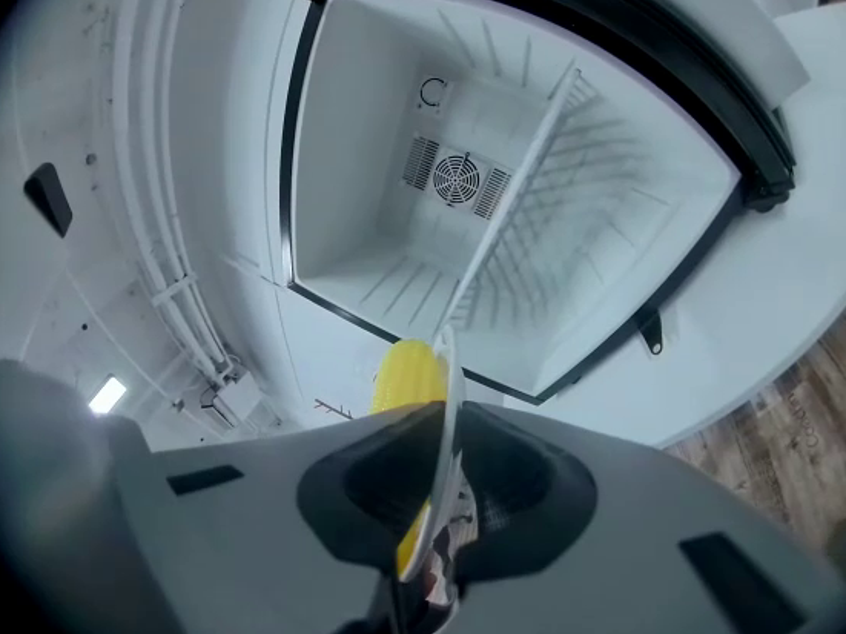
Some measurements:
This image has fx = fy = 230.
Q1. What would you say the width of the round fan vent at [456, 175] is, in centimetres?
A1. 7.8 cm

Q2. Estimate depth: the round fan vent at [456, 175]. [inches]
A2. 14.6 in from the camera.

